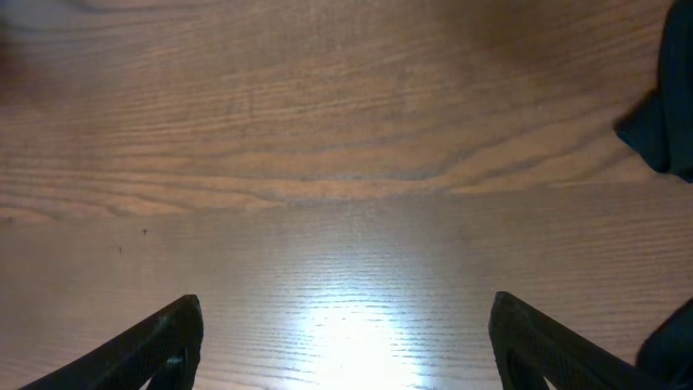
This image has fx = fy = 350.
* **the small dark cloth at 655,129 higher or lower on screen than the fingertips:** higher
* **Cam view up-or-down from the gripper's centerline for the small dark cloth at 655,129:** up
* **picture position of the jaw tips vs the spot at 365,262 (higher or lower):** lower
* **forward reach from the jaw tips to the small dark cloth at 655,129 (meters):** 0.166
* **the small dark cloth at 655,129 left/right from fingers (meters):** 0.214 to the right
